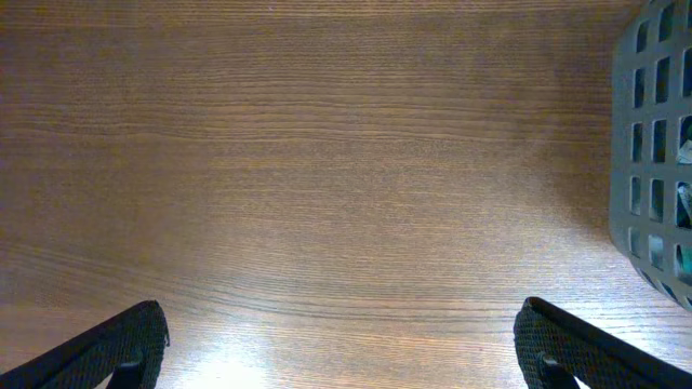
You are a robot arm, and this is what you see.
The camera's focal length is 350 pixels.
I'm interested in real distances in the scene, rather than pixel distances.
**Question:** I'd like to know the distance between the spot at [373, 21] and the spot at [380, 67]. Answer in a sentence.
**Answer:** My estimate is 4 cm.

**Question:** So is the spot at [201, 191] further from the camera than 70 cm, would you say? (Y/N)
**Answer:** N

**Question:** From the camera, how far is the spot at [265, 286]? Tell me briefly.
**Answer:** Close to 33 cm.

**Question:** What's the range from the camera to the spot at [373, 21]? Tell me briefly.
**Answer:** Looks like 29 cm.

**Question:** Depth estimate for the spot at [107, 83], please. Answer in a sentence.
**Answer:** The camera is 33 cm from the spot at [107, 83].

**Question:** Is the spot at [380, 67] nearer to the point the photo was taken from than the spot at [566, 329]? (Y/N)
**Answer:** N

